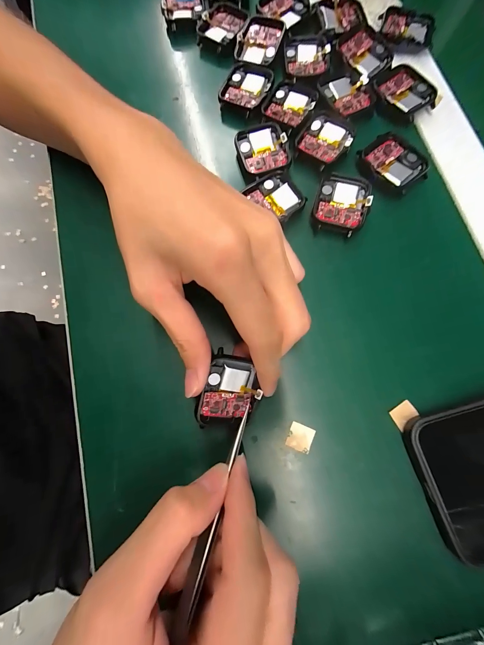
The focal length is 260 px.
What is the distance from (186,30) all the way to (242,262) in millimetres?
279

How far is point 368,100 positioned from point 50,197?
1331mm

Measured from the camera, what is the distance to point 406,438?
157mm

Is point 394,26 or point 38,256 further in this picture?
point 38,256

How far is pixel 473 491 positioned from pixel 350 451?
0.090 meters

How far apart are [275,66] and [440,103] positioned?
0.138 m

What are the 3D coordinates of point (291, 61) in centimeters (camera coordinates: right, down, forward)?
(4.1, -21.9, 21.5)

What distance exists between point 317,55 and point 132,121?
7.04 inches

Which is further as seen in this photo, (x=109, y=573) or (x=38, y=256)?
(x=38, y=256)

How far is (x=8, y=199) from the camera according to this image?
111.3 centimetres

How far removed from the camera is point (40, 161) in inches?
45.77

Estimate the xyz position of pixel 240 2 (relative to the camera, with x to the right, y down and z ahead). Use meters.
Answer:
(-0.001, -0.284, 0.226)

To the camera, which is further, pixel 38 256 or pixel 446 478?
pixel 38 256

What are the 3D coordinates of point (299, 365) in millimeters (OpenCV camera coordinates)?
(60, 44, 266)

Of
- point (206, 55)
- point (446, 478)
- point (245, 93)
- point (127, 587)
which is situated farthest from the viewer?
point (206, 55)

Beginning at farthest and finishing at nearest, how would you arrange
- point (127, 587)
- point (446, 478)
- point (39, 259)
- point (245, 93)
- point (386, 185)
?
point (39, 259), point (245, 93), point (386, 185), point (446, 478), point (127, 587)

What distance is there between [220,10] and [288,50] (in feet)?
0.251

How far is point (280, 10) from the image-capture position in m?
0.228

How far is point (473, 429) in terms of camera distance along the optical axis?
0.575ft

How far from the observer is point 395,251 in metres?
0.212

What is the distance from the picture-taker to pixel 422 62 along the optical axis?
21.5cm

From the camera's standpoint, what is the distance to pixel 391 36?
21.2cm

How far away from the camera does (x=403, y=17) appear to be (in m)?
0.218
